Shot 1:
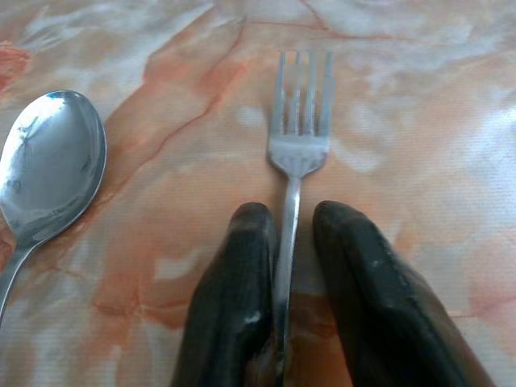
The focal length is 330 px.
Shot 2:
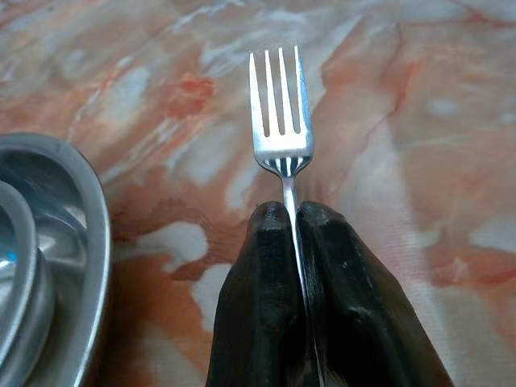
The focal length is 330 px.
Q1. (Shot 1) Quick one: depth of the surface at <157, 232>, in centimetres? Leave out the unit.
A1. 10.9

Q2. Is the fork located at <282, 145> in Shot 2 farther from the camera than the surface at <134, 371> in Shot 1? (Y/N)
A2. Y.

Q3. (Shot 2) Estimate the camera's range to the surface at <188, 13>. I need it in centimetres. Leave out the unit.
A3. 27.9

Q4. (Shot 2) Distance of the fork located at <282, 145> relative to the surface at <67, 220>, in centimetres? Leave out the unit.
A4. 10.2

